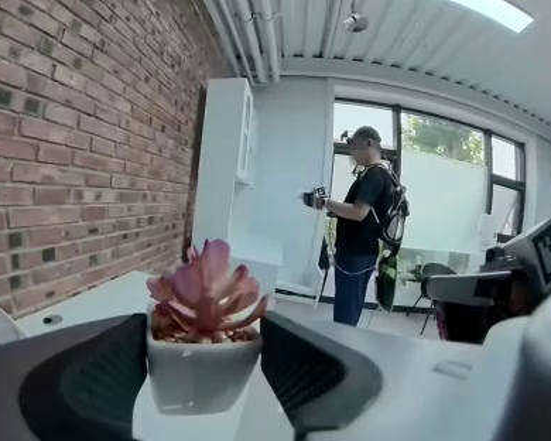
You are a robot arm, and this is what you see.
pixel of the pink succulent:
(205, 291)
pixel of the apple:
can't see any apple
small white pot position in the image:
(202, 379)
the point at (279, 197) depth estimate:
2.543 m
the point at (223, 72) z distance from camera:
1.688 m
